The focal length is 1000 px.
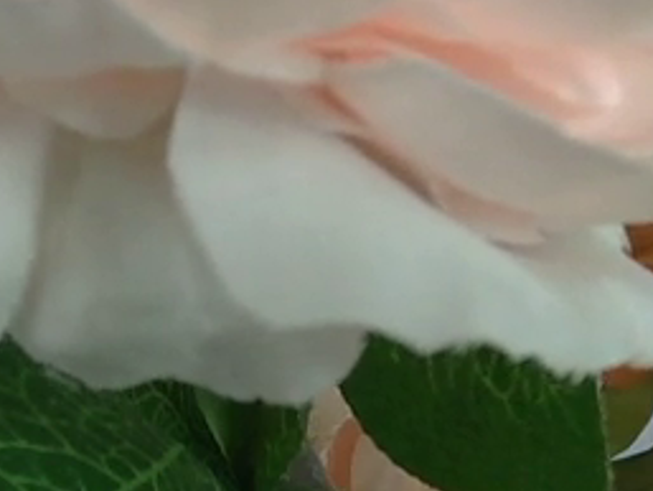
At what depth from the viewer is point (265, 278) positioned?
65mm

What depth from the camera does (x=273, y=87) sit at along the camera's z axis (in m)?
0.07

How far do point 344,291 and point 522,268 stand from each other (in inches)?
0.55

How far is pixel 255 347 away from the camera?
7.0 cm

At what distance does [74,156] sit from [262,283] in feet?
0.06

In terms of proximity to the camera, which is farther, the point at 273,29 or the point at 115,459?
the point at 115,459

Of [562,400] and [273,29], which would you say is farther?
[562,400]

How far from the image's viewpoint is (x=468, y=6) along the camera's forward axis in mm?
67

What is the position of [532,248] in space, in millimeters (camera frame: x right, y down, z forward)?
(15, 0, 74)

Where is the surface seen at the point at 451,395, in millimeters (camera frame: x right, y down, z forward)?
(12, 15, 100)

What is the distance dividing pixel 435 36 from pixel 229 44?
0.54 inches

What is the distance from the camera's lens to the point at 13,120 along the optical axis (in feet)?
0.23

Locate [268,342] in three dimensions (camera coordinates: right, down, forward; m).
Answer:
(-0.004, 0.007, 0.069)

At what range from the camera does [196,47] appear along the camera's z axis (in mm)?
66

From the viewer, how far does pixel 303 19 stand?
0.215 feet

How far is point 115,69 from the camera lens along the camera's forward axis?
0.07 meters

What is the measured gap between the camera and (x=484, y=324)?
0.07m

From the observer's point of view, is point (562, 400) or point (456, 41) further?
point (562, 400)
